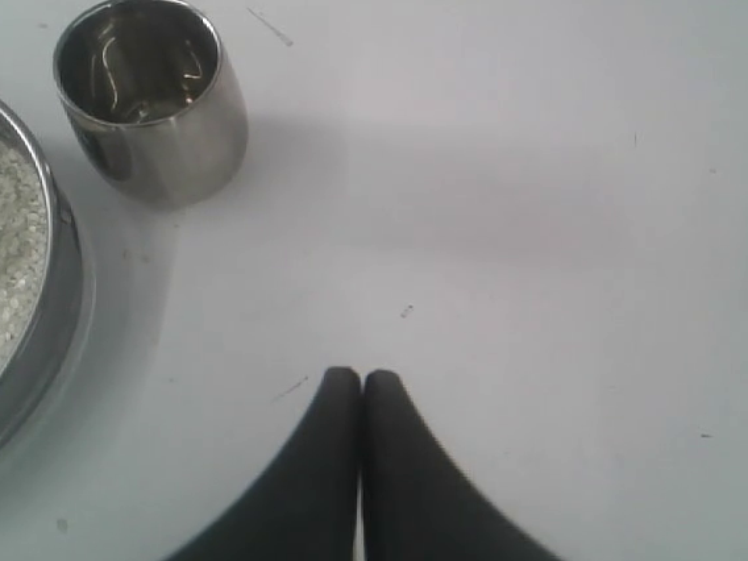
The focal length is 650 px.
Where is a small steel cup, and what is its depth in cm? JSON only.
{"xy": [154, 92], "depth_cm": 34.7}
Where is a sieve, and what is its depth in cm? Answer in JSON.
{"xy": [57, 304], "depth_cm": 29.2}
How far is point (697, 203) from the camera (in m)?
0.355
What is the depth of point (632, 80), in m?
0.392
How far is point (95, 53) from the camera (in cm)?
30.6
